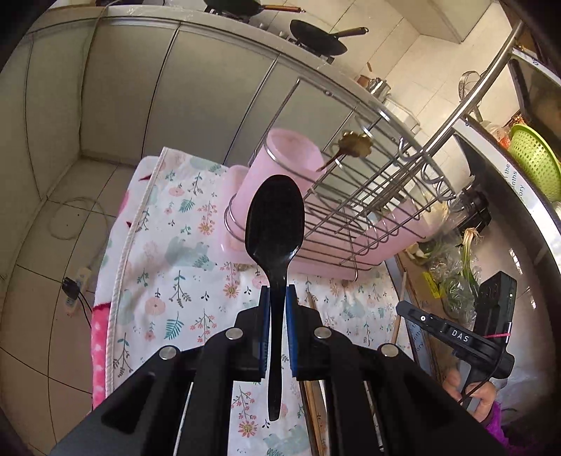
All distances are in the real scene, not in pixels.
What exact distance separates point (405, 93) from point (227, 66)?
41.15 inches

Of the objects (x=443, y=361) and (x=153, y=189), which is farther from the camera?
(x=443, y=361)

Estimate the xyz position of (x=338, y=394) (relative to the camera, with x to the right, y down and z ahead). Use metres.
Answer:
(0.017, 0.046, 0.049)

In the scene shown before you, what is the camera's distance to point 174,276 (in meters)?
0.23

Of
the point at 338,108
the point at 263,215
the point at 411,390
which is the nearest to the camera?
the point at 411,390

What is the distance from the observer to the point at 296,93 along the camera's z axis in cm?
71.3

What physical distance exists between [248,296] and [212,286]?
0.155 feet

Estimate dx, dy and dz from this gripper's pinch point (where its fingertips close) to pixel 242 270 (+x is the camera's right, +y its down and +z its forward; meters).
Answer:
(-0.048, 0.009, 0.156)

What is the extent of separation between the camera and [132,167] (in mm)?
856

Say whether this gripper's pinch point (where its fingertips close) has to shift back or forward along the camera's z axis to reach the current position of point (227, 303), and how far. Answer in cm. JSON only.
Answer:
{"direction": "forward", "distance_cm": 11.3}

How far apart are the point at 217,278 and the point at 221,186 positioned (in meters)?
0.16

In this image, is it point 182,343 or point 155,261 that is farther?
point 155,261

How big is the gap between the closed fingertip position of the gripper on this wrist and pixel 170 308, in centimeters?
14.3

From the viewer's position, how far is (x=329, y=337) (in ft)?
0.25

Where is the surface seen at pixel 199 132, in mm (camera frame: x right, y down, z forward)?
(-333, -440, 789)

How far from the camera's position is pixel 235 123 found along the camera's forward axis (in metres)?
0.79

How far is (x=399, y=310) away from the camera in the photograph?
22.9 cm

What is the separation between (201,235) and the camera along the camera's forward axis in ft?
0.90

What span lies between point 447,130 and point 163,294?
0.70m

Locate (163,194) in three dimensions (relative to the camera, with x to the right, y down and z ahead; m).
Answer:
(-0.166, -0.062, 0.277)

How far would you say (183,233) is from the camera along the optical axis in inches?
10.28

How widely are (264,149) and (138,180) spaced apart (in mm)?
223

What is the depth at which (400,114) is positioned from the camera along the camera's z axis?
85.2 centimetres

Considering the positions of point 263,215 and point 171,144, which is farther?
point 171,144

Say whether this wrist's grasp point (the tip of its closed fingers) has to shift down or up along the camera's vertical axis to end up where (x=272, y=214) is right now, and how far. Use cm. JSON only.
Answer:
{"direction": "up", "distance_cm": 4.9}

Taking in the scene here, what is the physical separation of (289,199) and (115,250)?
20.8 centimetres

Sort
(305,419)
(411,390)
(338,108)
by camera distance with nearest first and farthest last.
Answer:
(411,390)
(305,419)
(338,108)
